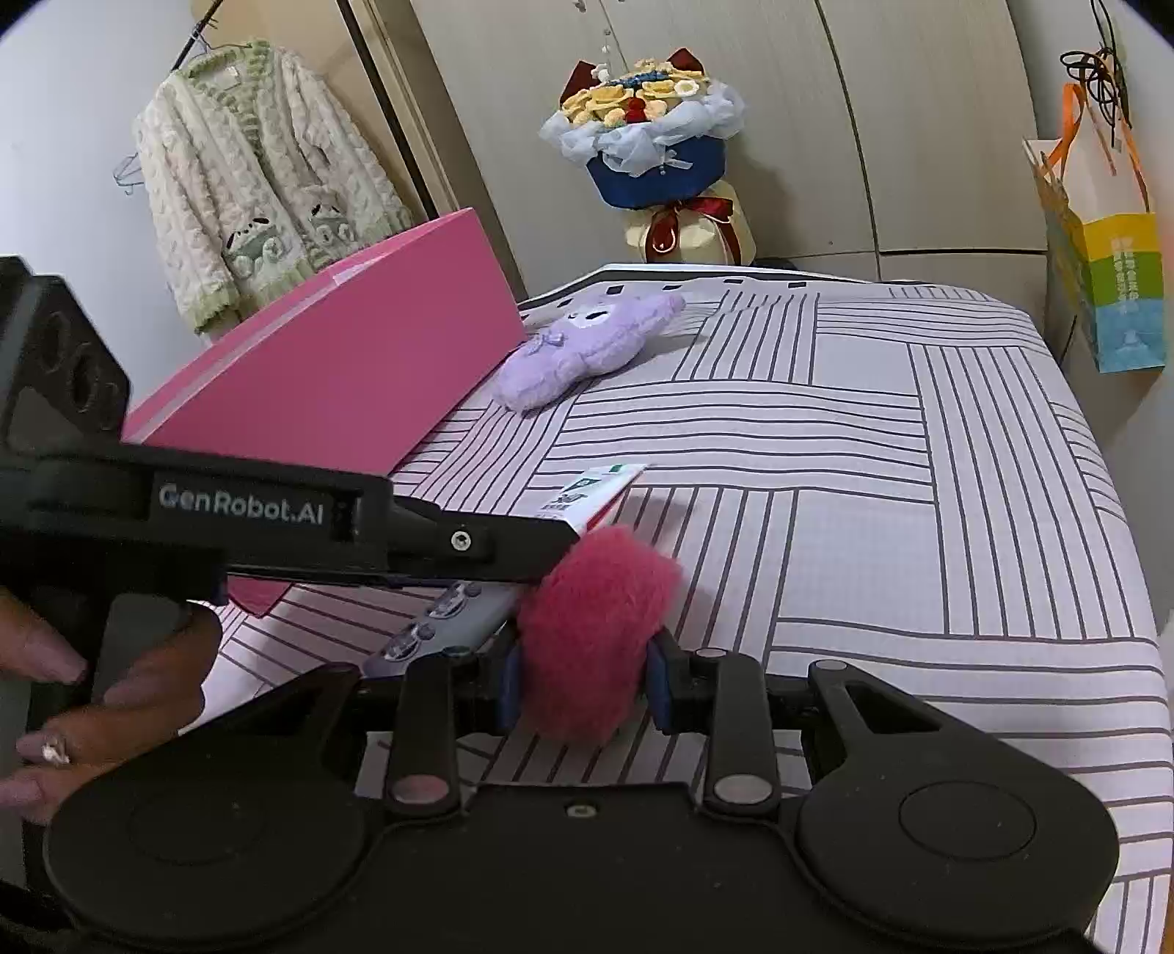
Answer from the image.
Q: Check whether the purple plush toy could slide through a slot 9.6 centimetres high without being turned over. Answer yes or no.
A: yes
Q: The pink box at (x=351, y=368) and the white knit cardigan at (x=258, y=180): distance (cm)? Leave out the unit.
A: 97
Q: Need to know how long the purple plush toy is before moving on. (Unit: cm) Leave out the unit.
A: 12
